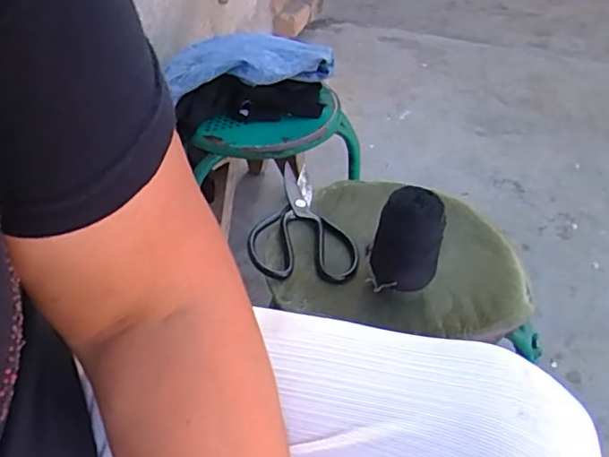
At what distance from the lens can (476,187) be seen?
1157 mm

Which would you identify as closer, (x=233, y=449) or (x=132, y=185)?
(x=132, y=185)

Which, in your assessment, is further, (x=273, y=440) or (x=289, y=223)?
(x=289, y=223)

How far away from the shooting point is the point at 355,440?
26.2cm

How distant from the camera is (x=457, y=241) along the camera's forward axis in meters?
0.647

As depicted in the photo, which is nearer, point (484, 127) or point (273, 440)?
point (273, 440)

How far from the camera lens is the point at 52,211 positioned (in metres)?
0.159

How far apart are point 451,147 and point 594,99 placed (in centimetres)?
44.6

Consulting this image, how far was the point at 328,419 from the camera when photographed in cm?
26.7

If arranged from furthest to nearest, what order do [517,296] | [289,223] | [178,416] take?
1. [289,223]
2. [517,296]
3. [178,416]

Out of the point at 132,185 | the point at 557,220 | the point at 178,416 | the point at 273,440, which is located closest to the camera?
the point at 132,185

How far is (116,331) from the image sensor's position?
0.222 metres

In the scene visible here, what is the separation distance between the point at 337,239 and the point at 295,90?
31.5 cm

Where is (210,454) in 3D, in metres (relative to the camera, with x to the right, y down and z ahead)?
(-0.037, 0.089, 0.222)

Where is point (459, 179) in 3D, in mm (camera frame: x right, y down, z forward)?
(324, -102, 1176)

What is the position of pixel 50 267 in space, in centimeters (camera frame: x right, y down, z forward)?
(-8.3, 1.3, 18.4)

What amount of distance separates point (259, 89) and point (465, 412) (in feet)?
2.089

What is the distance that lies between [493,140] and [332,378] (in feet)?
3.726

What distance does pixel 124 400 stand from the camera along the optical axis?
0.225 metres

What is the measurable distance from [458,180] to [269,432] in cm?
101.2

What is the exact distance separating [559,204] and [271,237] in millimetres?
692

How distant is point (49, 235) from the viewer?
16.5cm

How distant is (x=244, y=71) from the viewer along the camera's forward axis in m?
0.784
